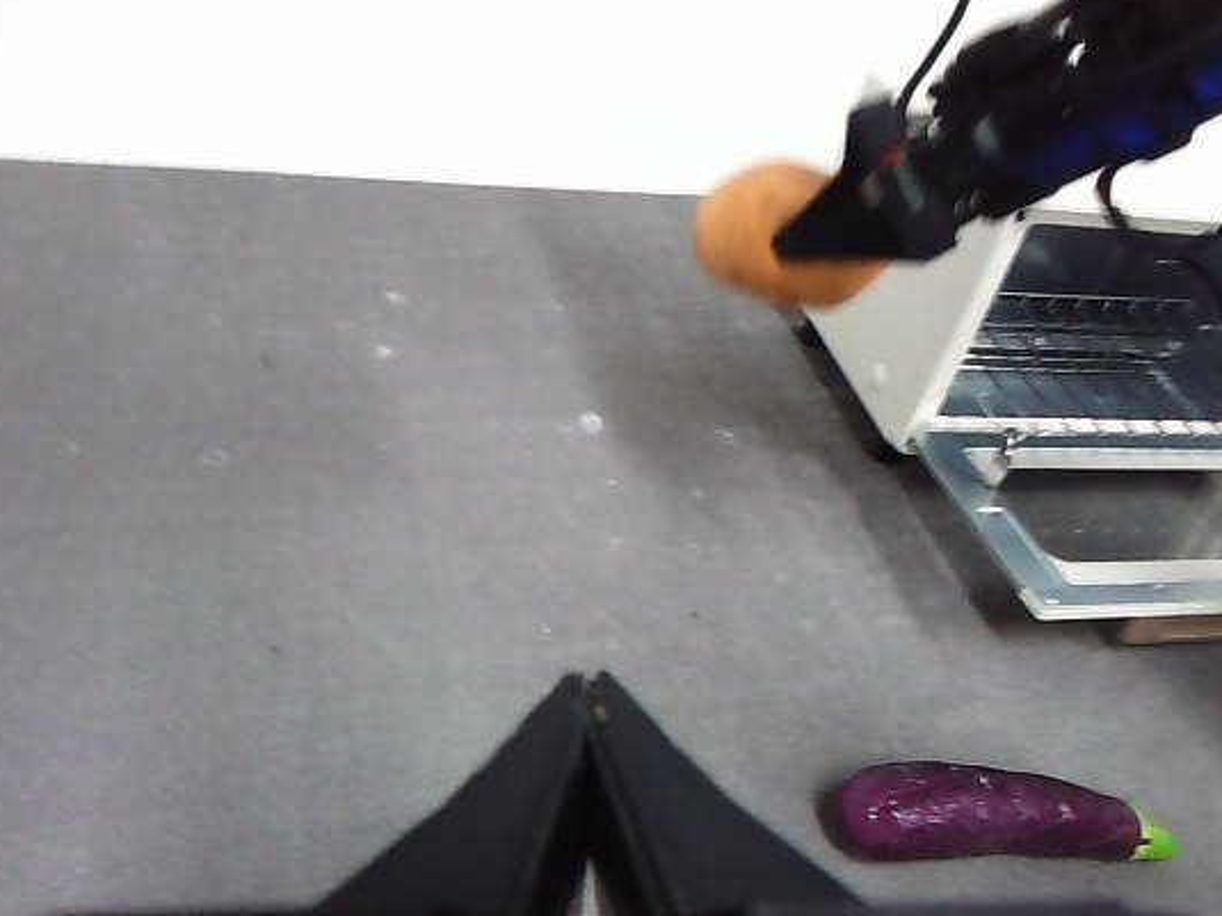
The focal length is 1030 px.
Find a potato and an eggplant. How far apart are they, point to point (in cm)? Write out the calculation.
Potato: at (775, 227), depth ≈ 48.3 cm
Eggplant: at (981, 812), depth ≈ 45.4 cm
Offset across the image ≈ 27.6 cm
Depth offset = 48.3 − 45.4 = 2.9 cm
Straight-line distance = √(offset across the image² + depth offset²) = √(27.6² + 2.9²) = 27.8 cm
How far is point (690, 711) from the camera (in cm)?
51.0
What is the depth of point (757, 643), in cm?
55.4
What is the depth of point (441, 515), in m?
0.583
